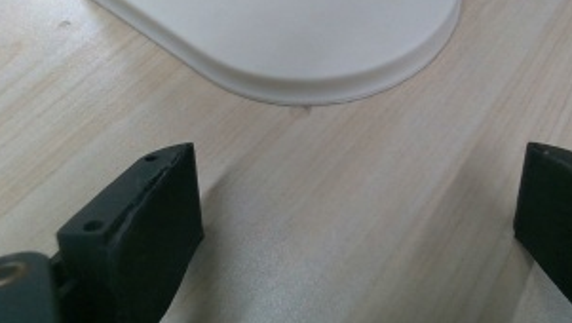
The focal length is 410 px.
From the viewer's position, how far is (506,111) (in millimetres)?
117

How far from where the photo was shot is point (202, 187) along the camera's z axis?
114 millimetres

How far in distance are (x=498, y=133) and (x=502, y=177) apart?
14mm

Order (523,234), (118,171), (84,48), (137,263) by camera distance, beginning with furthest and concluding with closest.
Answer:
(84,48), (118,171), (523,234), (137,263)

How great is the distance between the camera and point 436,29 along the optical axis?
127 millimetres

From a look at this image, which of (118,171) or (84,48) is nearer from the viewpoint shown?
(118,171)

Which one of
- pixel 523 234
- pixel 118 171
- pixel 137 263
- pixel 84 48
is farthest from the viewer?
pixel 84 48

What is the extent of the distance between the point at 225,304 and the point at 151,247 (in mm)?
36

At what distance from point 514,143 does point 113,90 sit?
0.12 m

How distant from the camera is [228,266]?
0.10 m

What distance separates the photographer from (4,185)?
118 mm

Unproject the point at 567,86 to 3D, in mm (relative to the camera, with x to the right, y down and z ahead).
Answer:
(86, -23, 119)

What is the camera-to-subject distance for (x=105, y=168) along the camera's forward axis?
0.388ft

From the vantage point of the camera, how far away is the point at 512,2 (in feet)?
0.44

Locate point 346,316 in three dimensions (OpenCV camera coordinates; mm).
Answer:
(14, 36, 97)

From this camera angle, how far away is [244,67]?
121 millimetres

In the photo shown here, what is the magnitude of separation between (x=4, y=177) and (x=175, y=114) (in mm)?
48

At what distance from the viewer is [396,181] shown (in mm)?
110

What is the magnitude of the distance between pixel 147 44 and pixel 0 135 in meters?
0.05

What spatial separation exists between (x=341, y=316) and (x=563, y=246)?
0.162ft

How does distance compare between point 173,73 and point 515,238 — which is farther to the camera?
point 173,73

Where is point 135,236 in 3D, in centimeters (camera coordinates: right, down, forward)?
(-2.3, 1.2, 6.7)

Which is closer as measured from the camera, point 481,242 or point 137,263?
point 137,263
